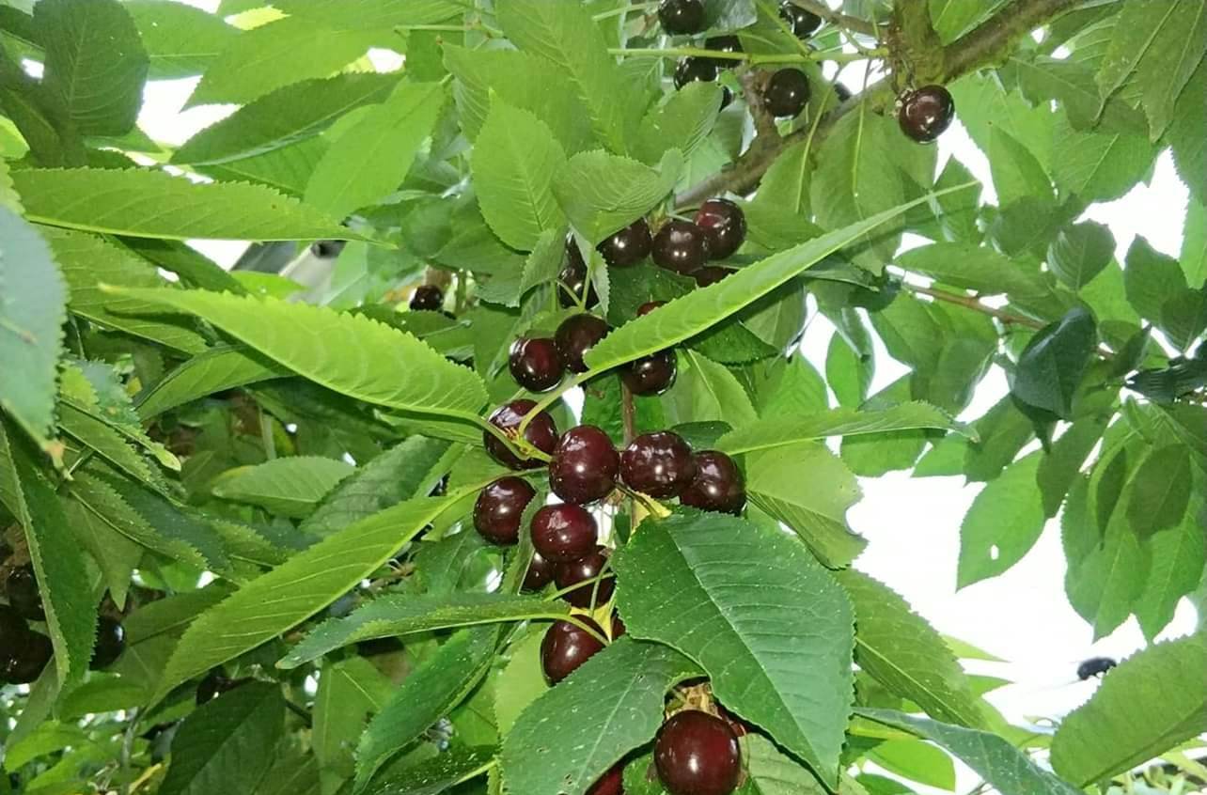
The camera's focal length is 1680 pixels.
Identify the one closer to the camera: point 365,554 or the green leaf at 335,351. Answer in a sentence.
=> Looking at point 365,554 and the green leaf at 335,351, what sits nearer the lens is the green leaf at 335,351.
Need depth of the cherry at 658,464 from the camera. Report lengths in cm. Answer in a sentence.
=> Seen from the camera, the cherry at 658,464 lies at a depth of 56.7 centimeters.
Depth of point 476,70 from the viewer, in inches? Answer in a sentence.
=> Relative to the camera, point 476,70 sits at a depth of 25.4 inches.
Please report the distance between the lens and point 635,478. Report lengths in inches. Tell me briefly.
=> Point 635,478 lies at roughly 22.6 inches from the camera.
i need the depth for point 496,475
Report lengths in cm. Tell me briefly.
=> The camera is separated from point 496,475 by 62.1 centimeters.
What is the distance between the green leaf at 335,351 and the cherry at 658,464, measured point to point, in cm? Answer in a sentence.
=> The green leaf at 335,351 and the cherry at 658,464 are 13.1 centimeters apart.
